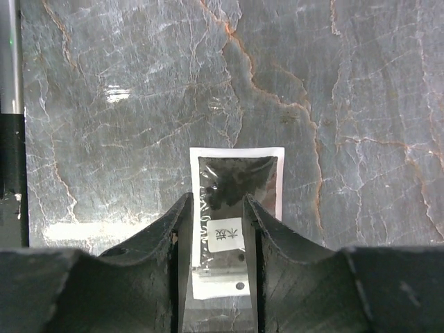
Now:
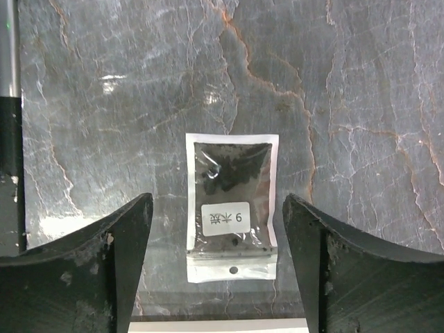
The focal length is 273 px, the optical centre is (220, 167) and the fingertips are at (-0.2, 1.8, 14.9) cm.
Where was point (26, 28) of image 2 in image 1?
[28, 45]
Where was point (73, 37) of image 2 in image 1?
[76, 52]
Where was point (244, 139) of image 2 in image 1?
[249, 153]
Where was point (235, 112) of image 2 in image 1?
[239, 125]
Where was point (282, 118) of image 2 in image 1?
[287, 131]
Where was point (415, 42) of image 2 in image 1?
[423, 51]
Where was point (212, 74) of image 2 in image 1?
[216, 87]
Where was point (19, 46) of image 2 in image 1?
[22, 63]
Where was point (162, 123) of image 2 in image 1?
[166, 138]
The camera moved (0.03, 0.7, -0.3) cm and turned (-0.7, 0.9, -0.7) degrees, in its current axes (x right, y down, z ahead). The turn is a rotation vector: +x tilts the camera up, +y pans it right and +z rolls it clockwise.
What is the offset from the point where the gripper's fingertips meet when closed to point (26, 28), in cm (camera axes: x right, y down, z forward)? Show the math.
Match in image 1: (28, 45)
Lens distortion: small
Without the rotation = (28, 45) rotated by (0.7, -0.9, 0.7) degrees = (22, 37)
Shift in y = 37 − 28 = 9 px, too small to triangulate
Estimated depth ≈ 15.7 cm
Right of the camera ≈ -11.4 cm
Down from the camera ≈ -8.1 cm
From the fingertips = (right, down, depth) − fingertips = (-11.4, -8.1, 15.7) − (-0.2, 1.8, 14.9) = (-11.2, -9.9, 0.8) cm
Between the fingers? no
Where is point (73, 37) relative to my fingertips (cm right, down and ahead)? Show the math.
Match in image 1: (76, 52)
Lens distortion: small
Without the rotation = (76, 52) rotated by (0.7, -0.9, 0.7) degrees = (71, 45)
Shift in y = 45 − 37 = 8 px, too small to triangulate
Estimated depth ≈ 15.9 cm
Right of the camera ≈ -8.7 cm
Down from the camera ≈ -7.7 cm
From the fingertips = (right, down, depth) − fingertips = (-8.7, -7.7, 15.9) − (-0.2, 1.8, 14.9) = (-8.5, -9.5, 1.0) cm
Between the fingers? no
